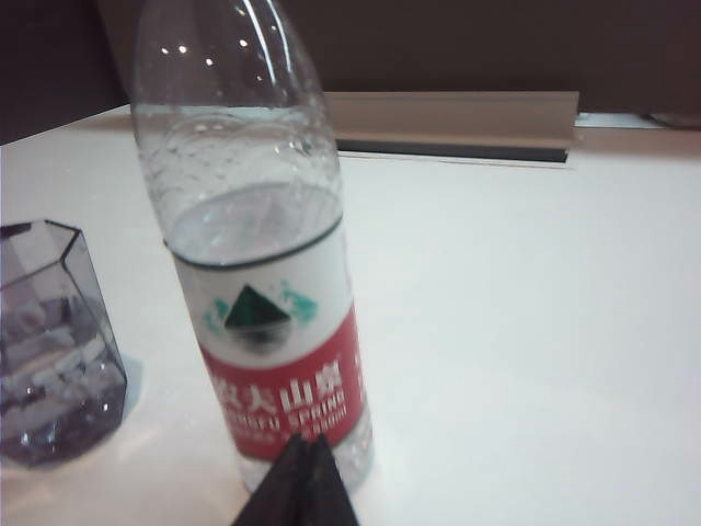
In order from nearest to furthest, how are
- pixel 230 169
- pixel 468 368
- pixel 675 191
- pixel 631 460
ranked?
pixel 230 169
pixel 631 460
pixel 468 368
pixel 675 191

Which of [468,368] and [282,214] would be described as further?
[468,368]

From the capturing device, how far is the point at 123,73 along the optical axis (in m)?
0.968

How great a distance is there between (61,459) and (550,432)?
0.784 feet

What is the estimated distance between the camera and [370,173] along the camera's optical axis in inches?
22.67

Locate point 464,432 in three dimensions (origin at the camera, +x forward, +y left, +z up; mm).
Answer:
(242, -52, -83)

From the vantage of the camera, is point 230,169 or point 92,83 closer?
point 230,169

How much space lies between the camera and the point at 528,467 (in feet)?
0.729

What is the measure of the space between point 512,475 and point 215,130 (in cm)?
18.7

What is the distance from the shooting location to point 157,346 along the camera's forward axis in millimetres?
325

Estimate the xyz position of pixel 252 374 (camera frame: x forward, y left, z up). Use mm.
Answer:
(167, 35, -38)

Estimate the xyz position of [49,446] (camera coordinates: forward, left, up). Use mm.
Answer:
(243, 150, -90)

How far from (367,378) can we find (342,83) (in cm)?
54.9

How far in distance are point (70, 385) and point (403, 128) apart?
0.553 meters

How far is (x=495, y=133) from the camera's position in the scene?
644 millimetres

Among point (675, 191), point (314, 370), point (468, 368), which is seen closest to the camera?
point (314, 370)

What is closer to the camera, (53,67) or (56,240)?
(56,240)

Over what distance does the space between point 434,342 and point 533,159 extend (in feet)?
1.124

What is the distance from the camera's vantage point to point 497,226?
428 millimetres

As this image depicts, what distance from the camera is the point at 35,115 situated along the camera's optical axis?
893 millimetres

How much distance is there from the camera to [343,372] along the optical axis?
0.186 meters

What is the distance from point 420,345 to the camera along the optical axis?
0.988 feet

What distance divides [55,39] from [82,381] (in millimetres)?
871
